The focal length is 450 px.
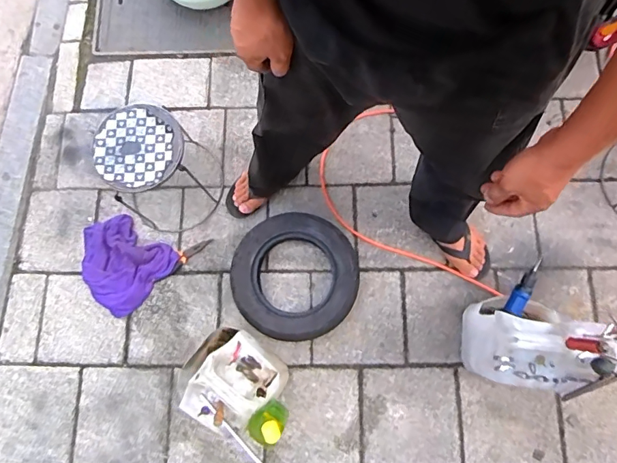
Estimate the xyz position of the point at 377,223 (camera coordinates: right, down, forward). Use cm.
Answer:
(19.4, -2.1, 127.1)

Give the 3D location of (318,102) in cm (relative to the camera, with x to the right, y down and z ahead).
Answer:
(1.6, -20.9, 73.1)

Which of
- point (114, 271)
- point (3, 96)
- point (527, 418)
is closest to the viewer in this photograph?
point (527, 418)

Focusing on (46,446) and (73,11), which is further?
(73,11)

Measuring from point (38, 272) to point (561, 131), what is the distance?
131.6 cm

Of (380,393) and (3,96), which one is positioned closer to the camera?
(380,393)

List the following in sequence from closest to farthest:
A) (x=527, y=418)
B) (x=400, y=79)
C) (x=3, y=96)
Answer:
(x=400, y=79), (x=527, y=418), (x=3, y=96)

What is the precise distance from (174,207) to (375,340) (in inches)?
26.38

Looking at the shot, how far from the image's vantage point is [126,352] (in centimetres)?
122.7

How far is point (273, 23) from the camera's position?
551mm

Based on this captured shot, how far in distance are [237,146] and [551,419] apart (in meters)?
1.108

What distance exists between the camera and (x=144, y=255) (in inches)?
49.70

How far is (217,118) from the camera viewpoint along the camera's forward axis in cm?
137.4

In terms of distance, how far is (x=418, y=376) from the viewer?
1152 millimetres

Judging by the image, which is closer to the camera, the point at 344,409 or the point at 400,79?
the point at 400,79

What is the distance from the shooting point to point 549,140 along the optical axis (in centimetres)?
52.3

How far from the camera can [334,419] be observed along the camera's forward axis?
3.789ft

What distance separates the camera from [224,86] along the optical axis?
1402 mm

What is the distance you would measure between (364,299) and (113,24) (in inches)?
47.27

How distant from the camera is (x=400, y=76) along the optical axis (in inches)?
20.44

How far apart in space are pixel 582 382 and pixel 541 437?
0.313 metres

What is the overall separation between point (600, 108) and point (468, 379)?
2.771 ft

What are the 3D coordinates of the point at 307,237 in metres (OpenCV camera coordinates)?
(-0.001, 0.016, 1.196)
